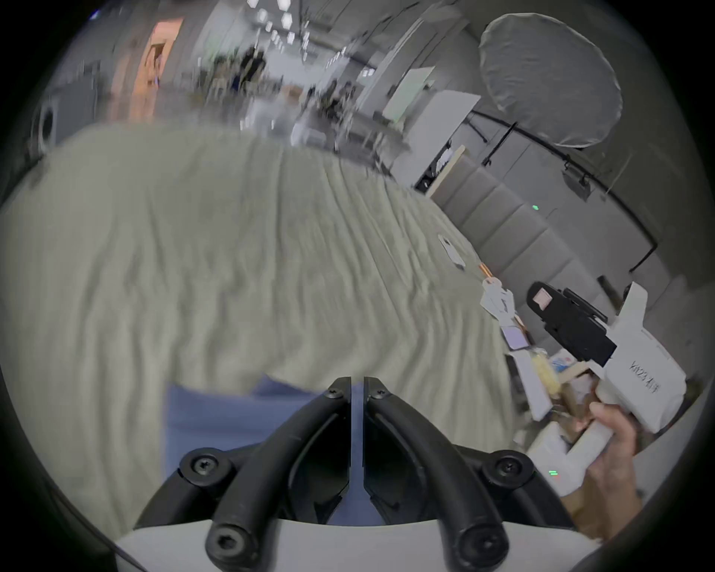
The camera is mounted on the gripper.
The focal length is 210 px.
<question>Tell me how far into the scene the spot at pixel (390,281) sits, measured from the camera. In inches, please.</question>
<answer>16.6</answer>
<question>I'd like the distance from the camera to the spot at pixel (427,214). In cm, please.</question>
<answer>90.5</answer>
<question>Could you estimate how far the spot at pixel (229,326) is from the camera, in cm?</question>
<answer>21.3</answer>
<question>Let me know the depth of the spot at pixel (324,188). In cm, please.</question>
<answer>56.2</answer>
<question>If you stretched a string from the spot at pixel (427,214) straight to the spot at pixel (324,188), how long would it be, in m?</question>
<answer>0.540</answer>
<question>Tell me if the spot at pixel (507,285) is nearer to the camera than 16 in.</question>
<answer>No.</answer>
